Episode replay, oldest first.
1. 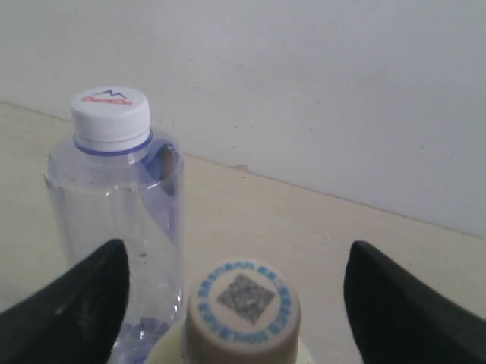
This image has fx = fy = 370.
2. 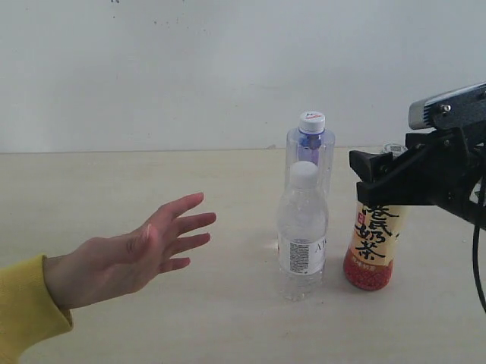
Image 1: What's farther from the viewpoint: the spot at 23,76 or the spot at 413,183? the spot at 23,76
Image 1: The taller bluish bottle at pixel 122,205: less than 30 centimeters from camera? yes
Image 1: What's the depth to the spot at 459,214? 43.3 centimeters
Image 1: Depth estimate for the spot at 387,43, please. 36.2 centimeters
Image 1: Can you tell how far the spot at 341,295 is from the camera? 34.9 centimeters
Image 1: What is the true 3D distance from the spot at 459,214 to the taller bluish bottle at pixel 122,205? 40.2 centimeters
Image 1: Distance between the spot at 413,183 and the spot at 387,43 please 16.5 centimeters
